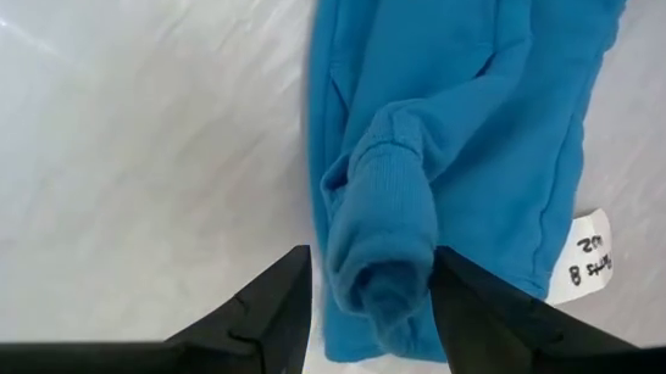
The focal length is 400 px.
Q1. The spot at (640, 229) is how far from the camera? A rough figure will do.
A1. About 7 inches.

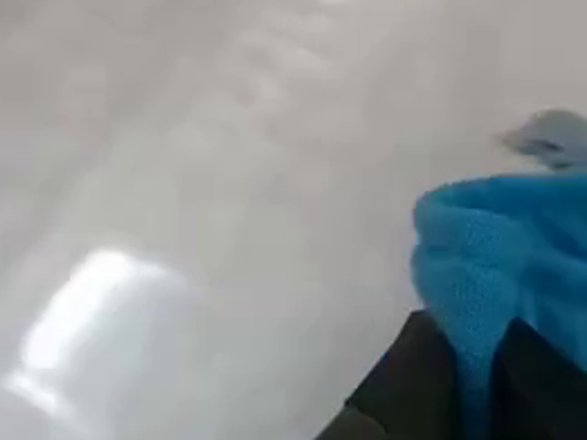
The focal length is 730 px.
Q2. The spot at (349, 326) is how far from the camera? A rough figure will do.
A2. About 11 inches.

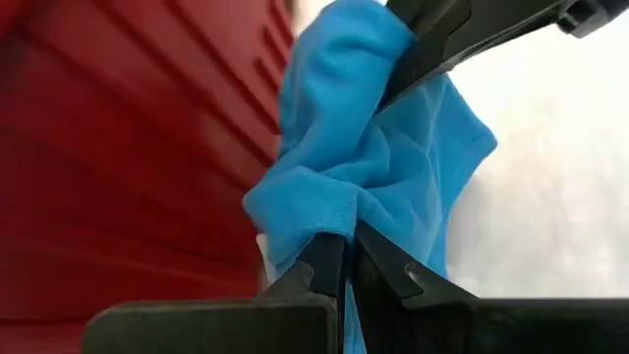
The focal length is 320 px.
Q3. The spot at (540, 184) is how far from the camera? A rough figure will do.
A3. About 8 inches.

